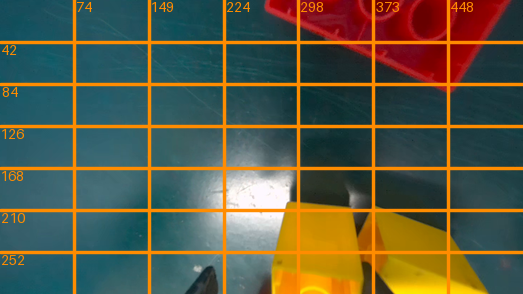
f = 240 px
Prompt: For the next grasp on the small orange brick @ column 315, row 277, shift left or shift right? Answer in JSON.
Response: {"answer": "right"}

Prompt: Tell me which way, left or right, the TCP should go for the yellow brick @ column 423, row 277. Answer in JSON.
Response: {"answer": "right"}

